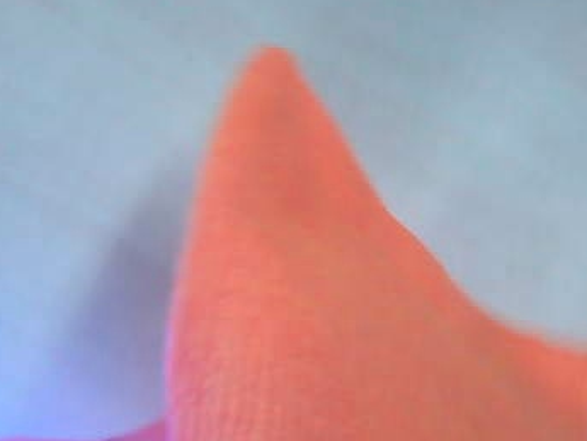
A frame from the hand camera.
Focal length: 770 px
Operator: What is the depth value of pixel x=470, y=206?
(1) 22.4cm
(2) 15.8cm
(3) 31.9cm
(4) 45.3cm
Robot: (3)
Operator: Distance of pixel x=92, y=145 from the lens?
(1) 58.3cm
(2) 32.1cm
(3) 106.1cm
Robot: (2)
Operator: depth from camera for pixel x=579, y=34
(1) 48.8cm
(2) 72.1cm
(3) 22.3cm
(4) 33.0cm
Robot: (4)
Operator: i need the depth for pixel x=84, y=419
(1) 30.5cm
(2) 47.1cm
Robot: (1)
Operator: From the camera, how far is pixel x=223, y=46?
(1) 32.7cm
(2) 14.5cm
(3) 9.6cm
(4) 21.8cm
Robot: (1)
